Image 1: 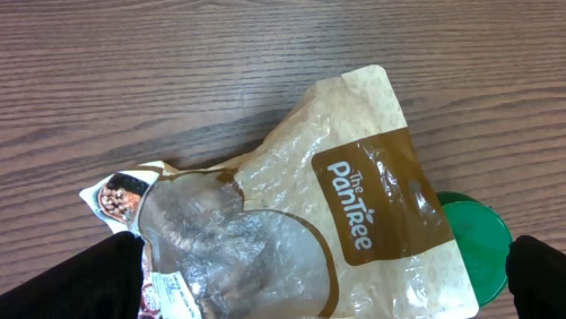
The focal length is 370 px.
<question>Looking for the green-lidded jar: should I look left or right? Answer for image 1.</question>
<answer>right</answer>
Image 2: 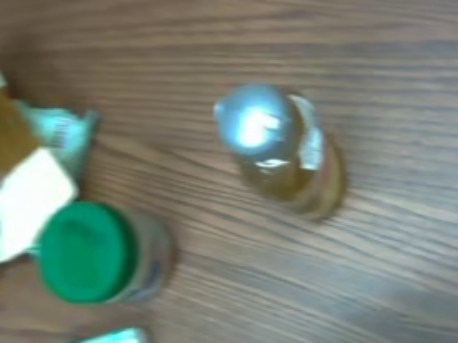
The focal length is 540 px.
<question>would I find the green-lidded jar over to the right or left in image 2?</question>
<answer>left</answer>
